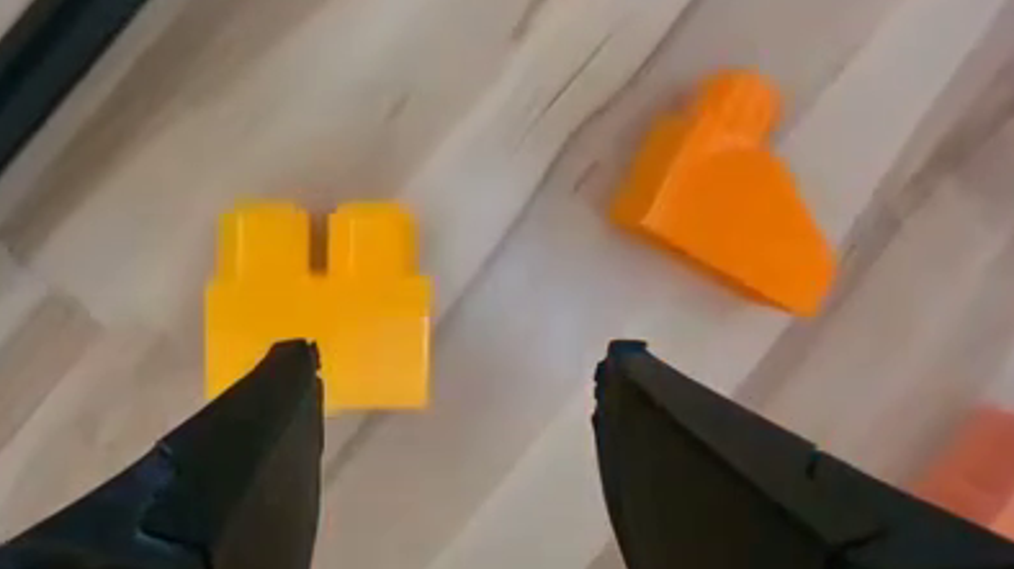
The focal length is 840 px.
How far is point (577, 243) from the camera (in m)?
0.273
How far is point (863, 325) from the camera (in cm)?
28.9
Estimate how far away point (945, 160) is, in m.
0.287
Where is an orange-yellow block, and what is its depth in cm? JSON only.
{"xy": [353, 310], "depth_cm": 23.5}
